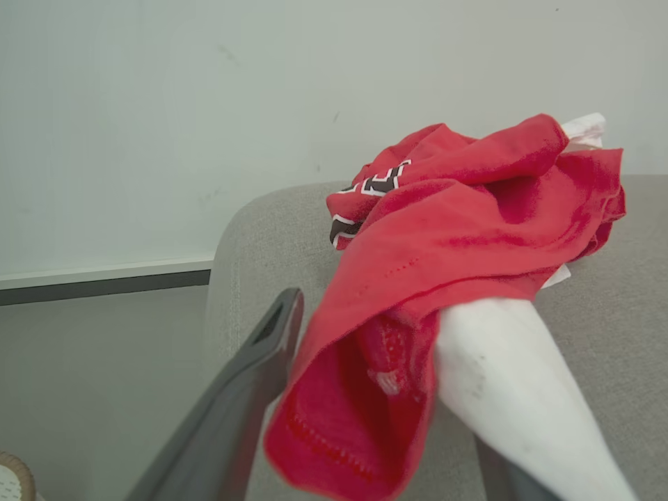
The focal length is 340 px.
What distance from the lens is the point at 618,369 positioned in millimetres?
179

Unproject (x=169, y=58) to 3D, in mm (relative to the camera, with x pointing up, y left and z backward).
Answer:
(269, 229, -515)

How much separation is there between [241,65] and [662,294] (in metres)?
0.579

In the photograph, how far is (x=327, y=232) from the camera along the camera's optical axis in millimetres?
313

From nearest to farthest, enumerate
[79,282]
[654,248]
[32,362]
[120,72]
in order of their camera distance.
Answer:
[654,248] < [120,72] < [32,362] < [79,282]

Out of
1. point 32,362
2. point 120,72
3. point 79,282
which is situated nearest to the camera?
point 120,72

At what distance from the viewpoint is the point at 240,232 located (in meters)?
0.356

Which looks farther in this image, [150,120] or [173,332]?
[173,332]

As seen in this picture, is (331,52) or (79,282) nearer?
(331,52)

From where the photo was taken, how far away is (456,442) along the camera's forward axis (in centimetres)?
15.8

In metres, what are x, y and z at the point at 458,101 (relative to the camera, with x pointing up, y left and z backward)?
(0.268, -0.223, -0.609)

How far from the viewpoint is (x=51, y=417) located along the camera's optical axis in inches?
20.53

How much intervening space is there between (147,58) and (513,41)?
1.864 ft

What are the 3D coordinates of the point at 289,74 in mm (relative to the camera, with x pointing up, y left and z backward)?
(269, 68, -548)

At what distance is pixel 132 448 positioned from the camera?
48.8 centimetres

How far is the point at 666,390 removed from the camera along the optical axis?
16.6cm

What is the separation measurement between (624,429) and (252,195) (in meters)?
0.618

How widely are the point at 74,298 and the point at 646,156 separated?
51.63 inches

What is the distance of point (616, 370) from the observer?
0.178 m

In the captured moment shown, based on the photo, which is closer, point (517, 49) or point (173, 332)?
point (517, 49)

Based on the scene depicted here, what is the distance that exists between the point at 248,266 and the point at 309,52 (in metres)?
0.388

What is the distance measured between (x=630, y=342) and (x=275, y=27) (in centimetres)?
56.2

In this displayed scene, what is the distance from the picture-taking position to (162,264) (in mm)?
702
